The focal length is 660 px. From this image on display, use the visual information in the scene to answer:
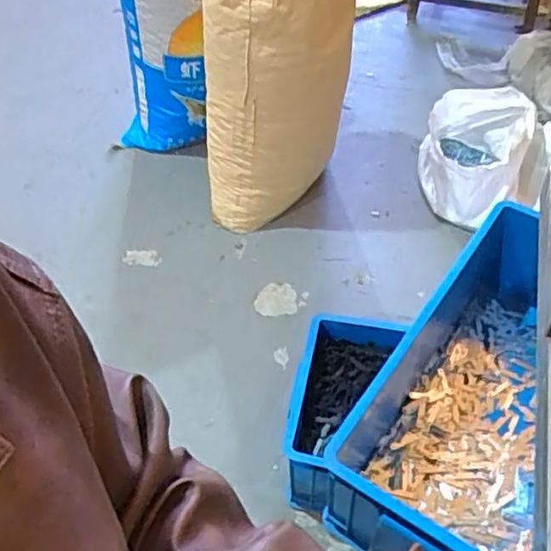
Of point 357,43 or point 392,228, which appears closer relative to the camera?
point 392,228

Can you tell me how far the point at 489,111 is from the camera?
71.01 inches

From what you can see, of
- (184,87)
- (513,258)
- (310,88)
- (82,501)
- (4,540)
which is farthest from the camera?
(184,87)

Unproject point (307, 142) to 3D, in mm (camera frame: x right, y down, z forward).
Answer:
(74, -309, 1519)

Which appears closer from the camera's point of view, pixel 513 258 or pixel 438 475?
pixel 438 475

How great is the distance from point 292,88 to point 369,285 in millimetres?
492

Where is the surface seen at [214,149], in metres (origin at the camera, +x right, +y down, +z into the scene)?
(-0.153, -0.315, 1.637)

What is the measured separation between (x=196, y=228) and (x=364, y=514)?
106.6cm

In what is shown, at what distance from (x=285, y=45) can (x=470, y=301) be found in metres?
0.63

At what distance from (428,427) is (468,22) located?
1.98 m

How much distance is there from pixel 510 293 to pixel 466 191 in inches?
20.27

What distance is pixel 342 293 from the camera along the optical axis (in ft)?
5.12

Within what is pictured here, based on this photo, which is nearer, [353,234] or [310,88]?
[310,88]

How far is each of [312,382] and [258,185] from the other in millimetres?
608

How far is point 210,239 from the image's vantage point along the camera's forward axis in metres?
1.74

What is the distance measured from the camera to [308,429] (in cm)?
115.2

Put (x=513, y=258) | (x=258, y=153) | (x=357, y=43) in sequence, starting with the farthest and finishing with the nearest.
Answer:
(x=357, y=43), (x=258, y=153), (x=513, y=258)

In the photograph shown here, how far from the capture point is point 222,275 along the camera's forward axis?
5.428 feet

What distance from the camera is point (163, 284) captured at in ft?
5.51

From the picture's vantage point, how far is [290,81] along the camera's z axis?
54.96 inches

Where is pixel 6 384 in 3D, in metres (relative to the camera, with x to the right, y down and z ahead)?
(-0.088, 0.035, 0.216)

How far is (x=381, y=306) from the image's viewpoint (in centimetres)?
151.1

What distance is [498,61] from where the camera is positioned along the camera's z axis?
90.22 inches
